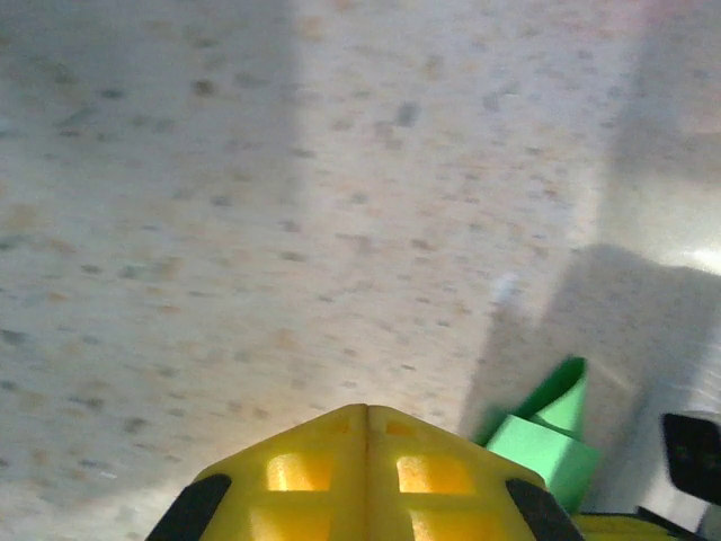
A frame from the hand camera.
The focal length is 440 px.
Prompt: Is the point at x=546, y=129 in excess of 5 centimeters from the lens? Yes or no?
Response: Yes

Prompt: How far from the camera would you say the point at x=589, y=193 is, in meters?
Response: 0.144 meters

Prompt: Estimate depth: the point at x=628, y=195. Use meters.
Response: 0.161 meters

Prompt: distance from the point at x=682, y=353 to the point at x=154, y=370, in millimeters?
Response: 307 millimeters

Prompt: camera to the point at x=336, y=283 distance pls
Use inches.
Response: 3.6 inches

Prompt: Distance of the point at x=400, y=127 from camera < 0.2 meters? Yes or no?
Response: Yes

